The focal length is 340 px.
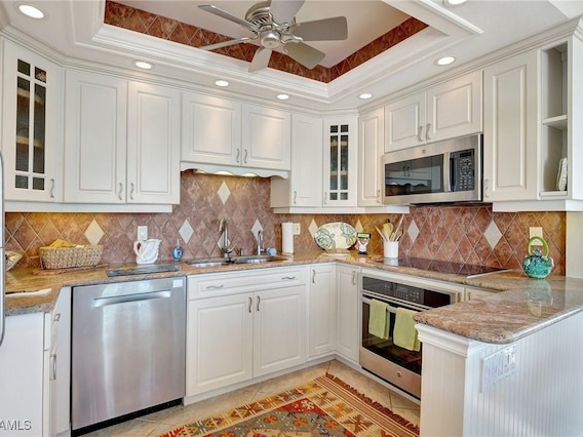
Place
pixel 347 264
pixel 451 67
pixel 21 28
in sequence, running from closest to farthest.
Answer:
pixel 21 28, pixel 451 67, pixel 347 264

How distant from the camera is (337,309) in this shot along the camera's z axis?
9.90 feet

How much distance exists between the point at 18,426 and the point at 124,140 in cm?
175

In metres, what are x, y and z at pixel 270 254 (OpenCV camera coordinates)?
(-0.20, 0.34, 3.21)

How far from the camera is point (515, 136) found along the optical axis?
6.89 feet

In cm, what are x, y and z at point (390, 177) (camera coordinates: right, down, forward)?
(86, -35, 295)

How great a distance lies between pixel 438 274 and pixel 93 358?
2182mm

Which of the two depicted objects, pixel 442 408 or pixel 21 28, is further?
pixel 21 28

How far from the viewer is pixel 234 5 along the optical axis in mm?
2362

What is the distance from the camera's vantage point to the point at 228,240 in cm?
311

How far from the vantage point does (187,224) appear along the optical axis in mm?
2931

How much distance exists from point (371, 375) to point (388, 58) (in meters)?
2.40

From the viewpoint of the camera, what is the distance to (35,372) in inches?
53.8

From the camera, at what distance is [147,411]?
2.25 m

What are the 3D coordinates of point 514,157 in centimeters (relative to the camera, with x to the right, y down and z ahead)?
(137, -38, 211)

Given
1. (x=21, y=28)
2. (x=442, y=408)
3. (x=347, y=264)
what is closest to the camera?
(x=442, y=408)

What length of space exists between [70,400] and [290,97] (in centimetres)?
264

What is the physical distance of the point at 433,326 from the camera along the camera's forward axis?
1.21m

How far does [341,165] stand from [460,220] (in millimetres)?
1194

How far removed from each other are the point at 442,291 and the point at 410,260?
774 mm

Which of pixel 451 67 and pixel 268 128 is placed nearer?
pixel 451 67

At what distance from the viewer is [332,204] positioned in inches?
132
